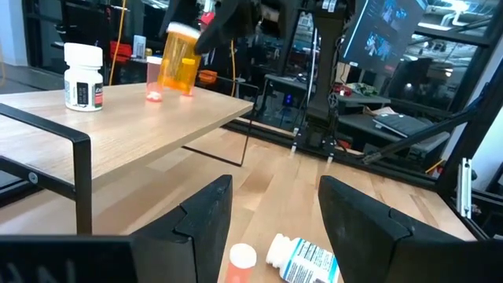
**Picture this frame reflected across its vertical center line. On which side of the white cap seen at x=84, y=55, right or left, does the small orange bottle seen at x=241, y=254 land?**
left

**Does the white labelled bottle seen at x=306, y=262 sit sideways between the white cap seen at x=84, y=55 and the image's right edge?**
yes

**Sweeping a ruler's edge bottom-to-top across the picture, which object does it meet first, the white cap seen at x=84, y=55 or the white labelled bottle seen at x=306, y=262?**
the white labelled bottle

